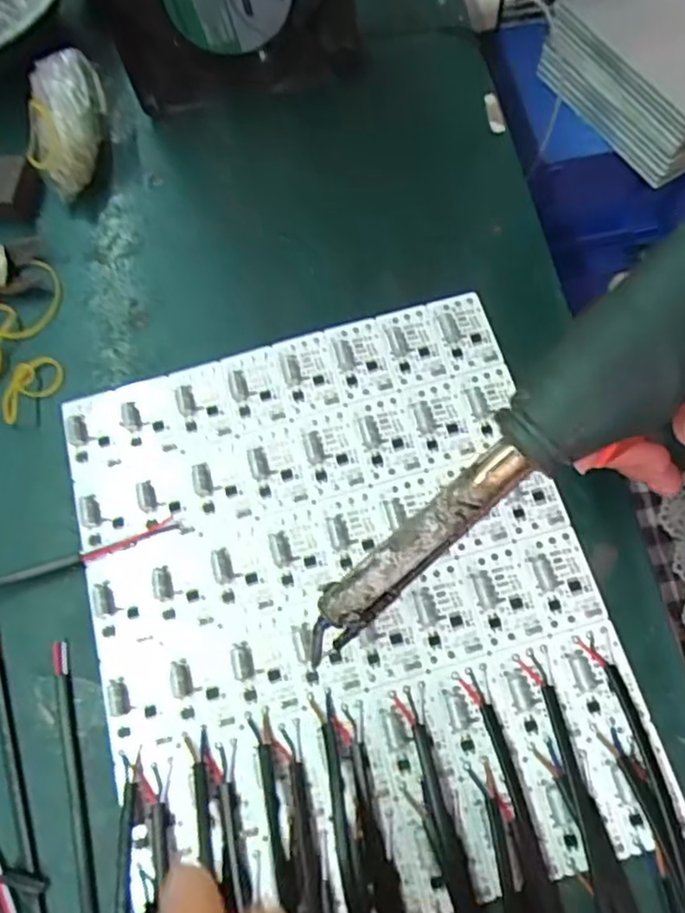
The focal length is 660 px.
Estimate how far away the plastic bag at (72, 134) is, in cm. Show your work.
Endpoints: (69, 48), (66, 203)
Actual size ≈ 8.1 cm
Size in pixels = √((69 − 66)² + (203 − 48)²) = 155 px
Distance = focal length × actual size ÷ size in pixels = 660 × 8.1 ÷ 155 = 34.5 cm
